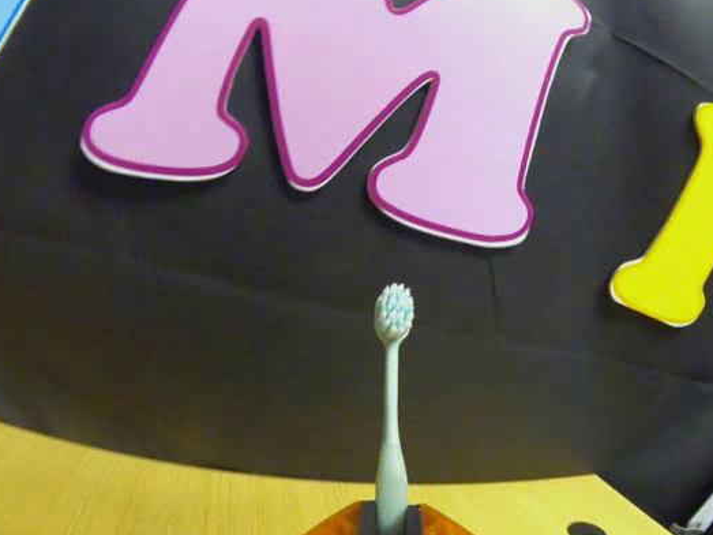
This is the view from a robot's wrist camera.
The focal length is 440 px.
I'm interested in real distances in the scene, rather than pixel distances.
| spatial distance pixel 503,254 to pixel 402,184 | 11.2 centimeters |
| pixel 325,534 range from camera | 10.6 centimeters |
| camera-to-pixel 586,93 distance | 33.1 centimeters |
